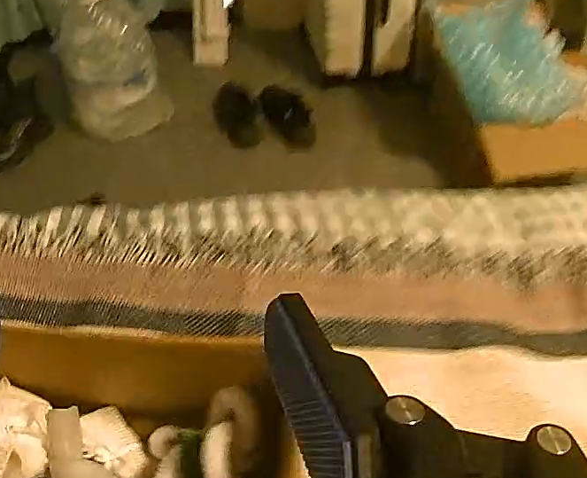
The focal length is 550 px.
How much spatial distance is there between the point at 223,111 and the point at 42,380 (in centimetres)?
133.0

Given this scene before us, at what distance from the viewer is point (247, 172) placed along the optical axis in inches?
54.42

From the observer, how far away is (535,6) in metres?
1.34

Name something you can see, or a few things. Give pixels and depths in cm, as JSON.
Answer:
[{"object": "box", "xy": [126, 374], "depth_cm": 23.4}]

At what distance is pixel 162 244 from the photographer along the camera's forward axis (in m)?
0.36

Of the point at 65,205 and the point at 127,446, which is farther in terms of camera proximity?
the point at 65,205

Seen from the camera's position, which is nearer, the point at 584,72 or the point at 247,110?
the point at 584,72

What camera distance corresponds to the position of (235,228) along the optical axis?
37.4 centimetres

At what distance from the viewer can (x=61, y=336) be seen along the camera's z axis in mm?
209

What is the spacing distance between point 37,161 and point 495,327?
1.37m

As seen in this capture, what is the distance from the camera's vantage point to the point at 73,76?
134.7cm

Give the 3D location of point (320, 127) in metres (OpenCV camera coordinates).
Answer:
(0.081, -0.302, 1.493)

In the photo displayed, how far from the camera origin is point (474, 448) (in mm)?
87

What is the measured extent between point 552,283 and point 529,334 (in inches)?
1.82

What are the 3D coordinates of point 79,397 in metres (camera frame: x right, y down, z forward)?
(-0.106, 0.086, 0.262)

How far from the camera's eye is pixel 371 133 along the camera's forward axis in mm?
1471

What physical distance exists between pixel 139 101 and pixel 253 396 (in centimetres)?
132.6

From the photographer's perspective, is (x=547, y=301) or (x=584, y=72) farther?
(x=584, y=72)
